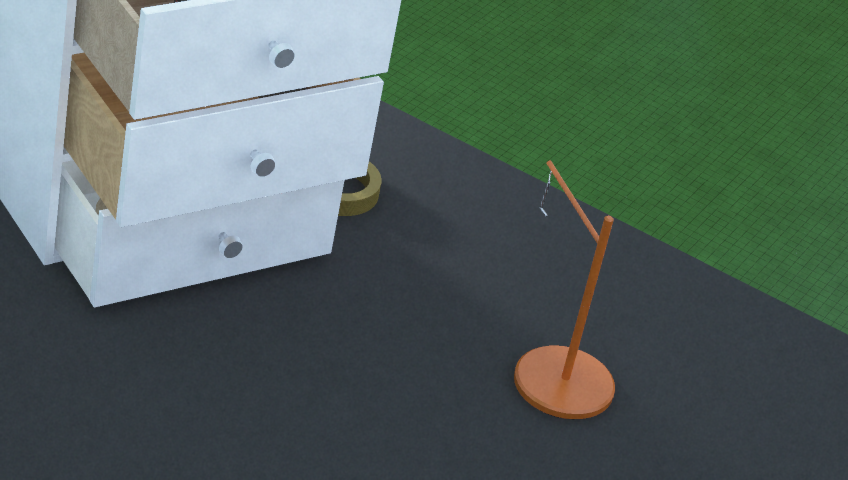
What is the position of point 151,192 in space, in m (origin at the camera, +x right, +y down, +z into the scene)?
(-0.296, -0.052, 2.526)

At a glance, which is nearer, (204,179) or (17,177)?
(204,179)

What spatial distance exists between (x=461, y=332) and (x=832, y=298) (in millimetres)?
1860

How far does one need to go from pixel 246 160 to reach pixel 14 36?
316mm

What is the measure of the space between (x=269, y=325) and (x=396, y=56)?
7.292 feet

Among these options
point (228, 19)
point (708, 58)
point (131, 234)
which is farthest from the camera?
point (708, 58)

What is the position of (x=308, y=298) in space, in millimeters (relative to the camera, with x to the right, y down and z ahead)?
(-137, 69, 2747)

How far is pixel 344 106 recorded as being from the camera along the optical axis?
2599mm

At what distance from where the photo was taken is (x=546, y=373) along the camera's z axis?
269.0 centimetres

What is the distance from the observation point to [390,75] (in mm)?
4802

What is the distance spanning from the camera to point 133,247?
2.623m

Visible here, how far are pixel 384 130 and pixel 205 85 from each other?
0.608 m

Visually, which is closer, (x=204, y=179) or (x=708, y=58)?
(x=204, y=179)

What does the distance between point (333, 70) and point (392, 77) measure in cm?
225.2

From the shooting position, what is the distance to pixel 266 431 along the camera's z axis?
2.554 metres

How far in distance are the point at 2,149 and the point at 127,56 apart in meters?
0.387

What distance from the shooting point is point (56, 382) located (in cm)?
255.9

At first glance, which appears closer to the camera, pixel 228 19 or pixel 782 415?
pixel 228 19

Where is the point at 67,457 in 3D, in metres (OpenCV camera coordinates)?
(-0.379, 0.231, 2.470)

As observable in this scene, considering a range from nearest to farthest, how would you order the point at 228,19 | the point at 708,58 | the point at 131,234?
the point at 228,19 → the point at 131,234 → the point at 708,58

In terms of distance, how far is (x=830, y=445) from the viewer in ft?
8.845

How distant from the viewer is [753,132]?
4.863m

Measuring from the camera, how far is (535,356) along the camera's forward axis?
8.895 ft
